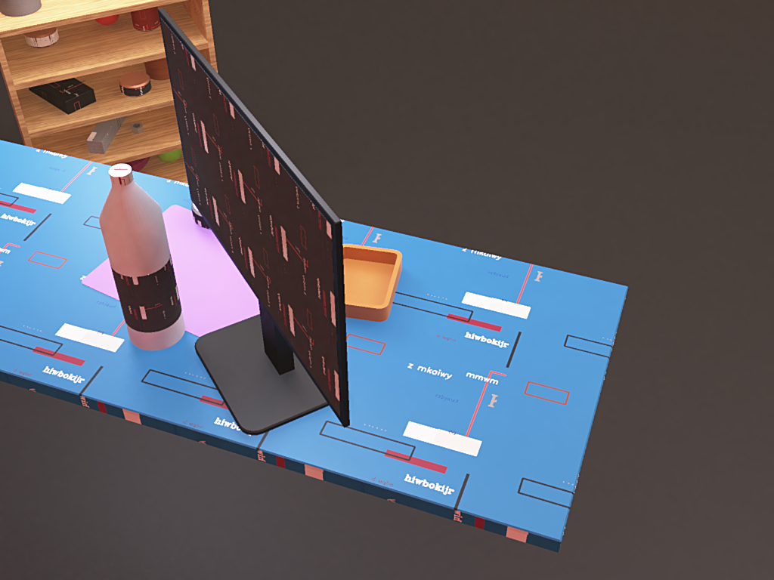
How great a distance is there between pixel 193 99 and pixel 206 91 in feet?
0.254

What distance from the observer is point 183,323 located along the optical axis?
1497 mm

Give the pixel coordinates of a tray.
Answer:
(370, 281)

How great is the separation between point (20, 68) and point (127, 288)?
4.367ft

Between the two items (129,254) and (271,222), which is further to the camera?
(129,254)

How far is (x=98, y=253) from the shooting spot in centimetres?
164.7

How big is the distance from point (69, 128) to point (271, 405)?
146.3 centimetres

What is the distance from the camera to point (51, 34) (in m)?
2.522

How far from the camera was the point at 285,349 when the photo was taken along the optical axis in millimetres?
1398

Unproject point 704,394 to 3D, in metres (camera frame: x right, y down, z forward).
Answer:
(0.810, 0.267, 2.437)

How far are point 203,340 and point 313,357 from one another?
0.344 meters

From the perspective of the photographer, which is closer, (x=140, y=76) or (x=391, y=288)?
(x=391, y=288)

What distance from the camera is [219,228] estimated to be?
1405mm

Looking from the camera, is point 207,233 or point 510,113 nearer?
point 207,233

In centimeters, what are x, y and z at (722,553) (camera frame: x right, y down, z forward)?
(73.9, 58.1, 210.2)

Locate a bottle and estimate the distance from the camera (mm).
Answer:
(141, 263), 1357 mm

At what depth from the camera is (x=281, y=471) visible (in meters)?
2.260

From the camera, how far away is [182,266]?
1620 millimetres

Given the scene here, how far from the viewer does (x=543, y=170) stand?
314.3 centimetres
